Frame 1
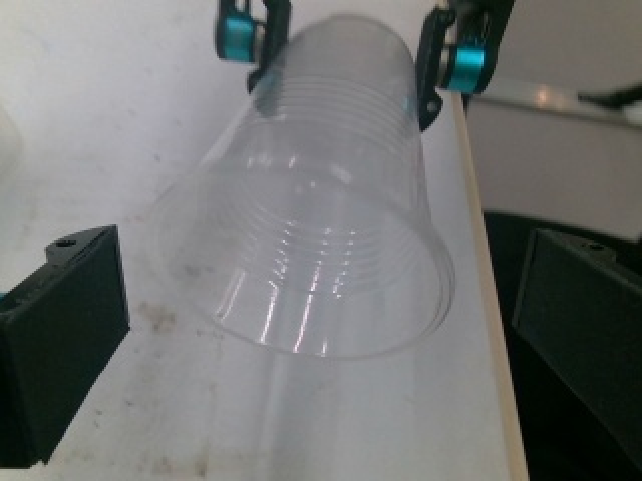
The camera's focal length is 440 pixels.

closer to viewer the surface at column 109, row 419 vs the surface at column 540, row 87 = the surface at column 109, row 419
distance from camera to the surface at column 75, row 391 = 74 mm
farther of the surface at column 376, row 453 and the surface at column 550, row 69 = the surface at column 550, row 69
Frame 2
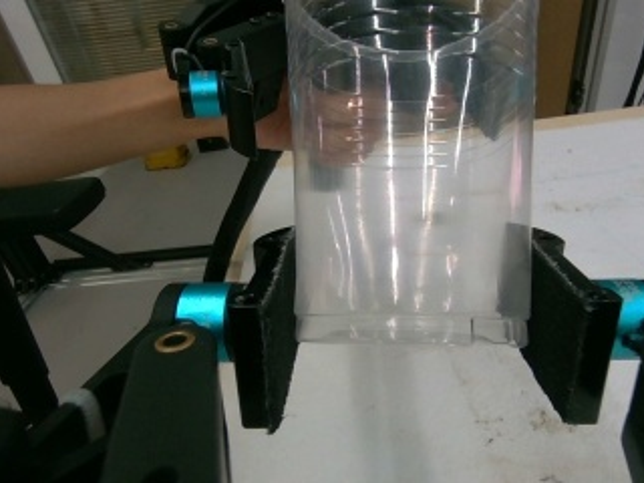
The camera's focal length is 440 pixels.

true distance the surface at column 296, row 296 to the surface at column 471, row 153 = 45 mm
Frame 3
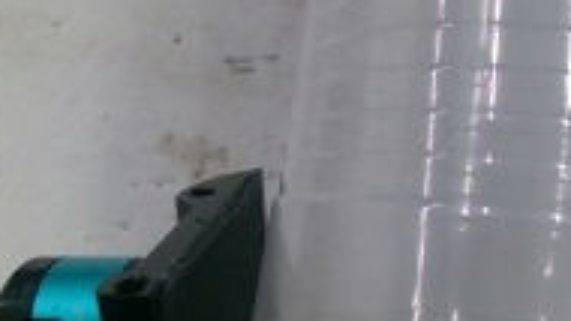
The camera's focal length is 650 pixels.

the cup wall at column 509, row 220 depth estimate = 72 mm
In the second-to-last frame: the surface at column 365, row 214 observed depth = 85 mm
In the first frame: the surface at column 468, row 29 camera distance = 162 mm
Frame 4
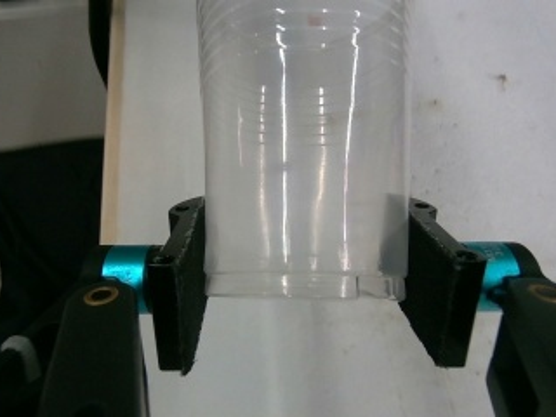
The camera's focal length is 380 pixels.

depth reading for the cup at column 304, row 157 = 81 mm
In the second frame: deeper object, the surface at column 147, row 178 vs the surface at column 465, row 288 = the surface at column 147, row 178
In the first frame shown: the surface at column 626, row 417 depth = 76 mm
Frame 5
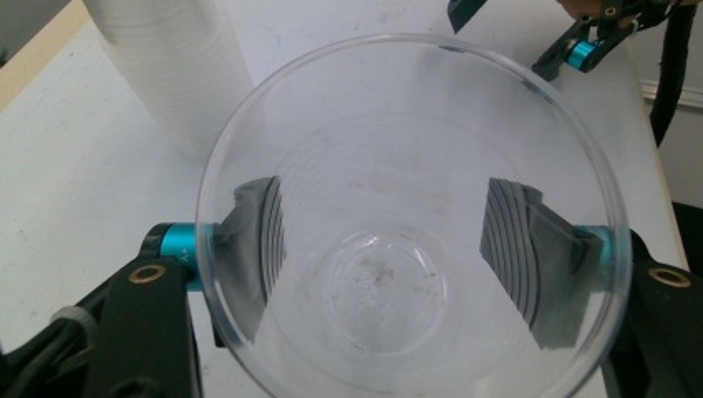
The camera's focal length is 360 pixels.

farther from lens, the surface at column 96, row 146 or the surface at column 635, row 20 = the surface at column 96, row 146
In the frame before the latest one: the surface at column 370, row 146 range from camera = 83 mm
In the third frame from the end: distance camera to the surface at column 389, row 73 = 81 mm
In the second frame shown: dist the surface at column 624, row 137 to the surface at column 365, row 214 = 522 mm
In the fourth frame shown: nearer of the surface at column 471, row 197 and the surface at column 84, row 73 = the surface at column 471, row 197
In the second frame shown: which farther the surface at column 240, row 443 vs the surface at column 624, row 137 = the surface at column 624, row 137
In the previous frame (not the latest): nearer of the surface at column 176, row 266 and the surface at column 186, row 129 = the surface at column 176, row 266
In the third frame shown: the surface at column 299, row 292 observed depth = 84 mm
